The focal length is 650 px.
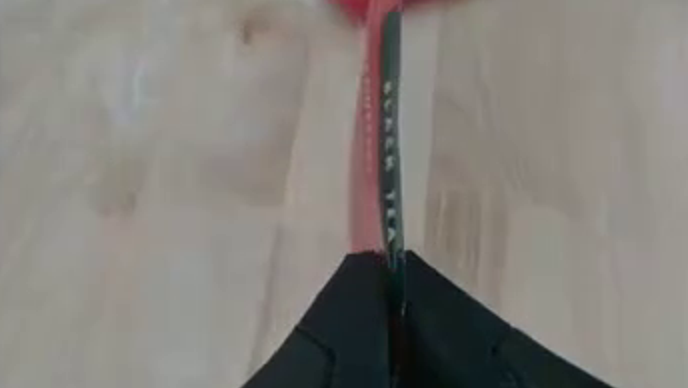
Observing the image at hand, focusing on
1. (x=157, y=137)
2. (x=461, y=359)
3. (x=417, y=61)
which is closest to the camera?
(x=461, y=359)

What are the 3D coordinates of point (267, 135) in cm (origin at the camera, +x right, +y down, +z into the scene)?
(-2.7, -2.1, 22.7)

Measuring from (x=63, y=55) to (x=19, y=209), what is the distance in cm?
6.4

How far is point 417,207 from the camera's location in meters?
0.22

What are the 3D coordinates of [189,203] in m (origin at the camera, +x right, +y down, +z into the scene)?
(-0.052, 0.003, 0.214)

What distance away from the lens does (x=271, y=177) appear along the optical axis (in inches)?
8.66

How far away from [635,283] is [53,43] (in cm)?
22.3

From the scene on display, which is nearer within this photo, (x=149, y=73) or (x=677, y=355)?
(x=677, y=355)

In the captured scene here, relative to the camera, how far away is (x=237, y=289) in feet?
0.66

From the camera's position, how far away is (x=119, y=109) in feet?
0.75

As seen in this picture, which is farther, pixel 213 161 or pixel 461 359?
pixel 213 161

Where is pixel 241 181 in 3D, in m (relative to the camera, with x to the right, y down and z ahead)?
(-0.035, -0.005, 0.219)

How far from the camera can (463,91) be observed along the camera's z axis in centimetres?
24.1

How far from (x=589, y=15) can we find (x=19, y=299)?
0.769 feet

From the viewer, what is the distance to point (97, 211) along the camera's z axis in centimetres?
21.1

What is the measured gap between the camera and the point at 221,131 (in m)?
0.23

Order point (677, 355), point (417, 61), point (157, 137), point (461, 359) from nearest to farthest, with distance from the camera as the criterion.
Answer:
1. point (461, 359)
2. point (677, 355)
3. point (157, 137)
4. point (417, 61)

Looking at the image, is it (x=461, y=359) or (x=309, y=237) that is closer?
(x=461, y=359)

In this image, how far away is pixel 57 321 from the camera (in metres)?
0.19

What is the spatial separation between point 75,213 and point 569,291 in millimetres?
161

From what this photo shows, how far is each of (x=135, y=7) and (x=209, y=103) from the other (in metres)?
0.06

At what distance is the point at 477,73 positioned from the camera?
24.5cm

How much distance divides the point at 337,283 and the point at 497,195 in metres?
0.14
